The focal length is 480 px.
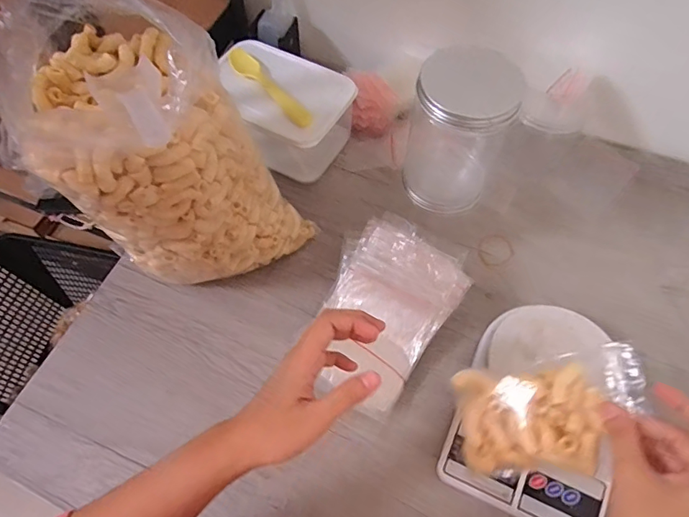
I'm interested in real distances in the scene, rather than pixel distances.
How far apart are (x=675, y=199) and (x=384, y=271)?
43.3cm

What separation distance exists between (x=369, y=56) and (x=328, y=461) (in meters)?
0.617

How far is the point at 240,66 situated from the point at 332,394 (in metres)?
0.489

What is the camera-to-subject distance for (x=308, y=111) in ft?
1.990

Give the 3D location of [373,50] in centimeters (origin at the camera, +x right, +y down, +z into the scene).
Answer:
(4.6, -34.1, 78.5)

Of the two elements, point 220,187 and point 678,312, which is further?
point 678,312

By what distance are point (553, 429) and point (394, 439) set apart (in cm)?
17.6

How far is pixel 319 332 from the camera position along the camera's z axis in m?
0.343

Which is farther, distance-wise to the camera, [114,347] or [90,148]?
[114,347]

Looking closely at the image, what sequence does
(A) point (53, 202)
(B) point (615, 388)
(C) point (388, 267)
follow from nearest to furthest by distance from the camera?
1. (B) point (615, 388)
2. (C) point (388, 267)
3. (A) point (53, 202)

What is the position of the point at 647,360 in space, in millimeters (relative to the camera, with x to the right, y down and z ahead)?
(336, 113, 545)

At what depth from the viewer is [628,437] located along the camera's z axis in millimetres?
334

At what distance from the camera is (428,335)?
522 millimetres

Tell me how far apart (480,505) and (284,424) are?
264mm

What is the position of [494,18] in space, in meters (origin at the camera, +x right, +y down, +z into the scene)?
(0.237, -0.379, 0.766)

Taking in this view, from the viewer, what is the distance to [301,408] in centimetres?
31.9

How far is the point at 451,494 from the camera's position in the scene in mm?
476

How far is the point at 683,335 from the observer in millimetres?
551

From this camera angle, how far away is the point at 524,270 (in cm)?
61.8

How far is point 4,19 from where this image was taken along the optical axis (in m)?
0.367

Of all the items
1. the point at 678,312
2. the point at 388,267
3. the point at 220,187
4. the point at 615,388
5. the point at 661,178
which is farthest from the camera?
the point at 661,178

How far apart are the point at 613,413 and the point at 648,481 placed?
0.056 meters

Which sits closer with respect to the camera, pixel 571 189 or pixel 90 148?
pixel 90 148
